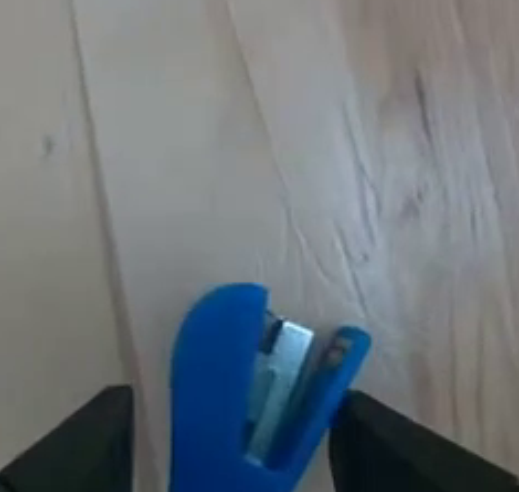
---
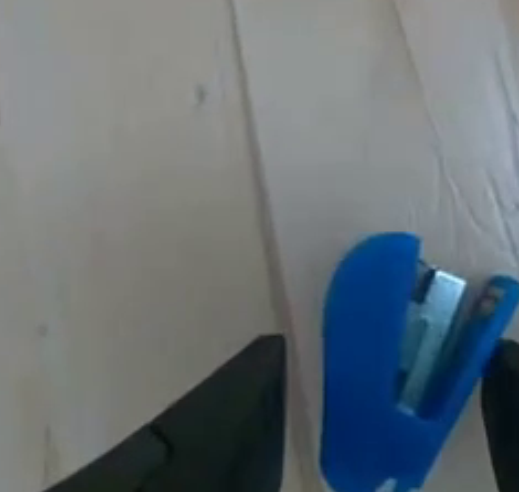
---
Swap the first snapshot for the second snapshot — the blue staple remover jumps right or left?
Right.
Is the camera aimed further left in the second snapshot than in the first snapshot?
Yes.
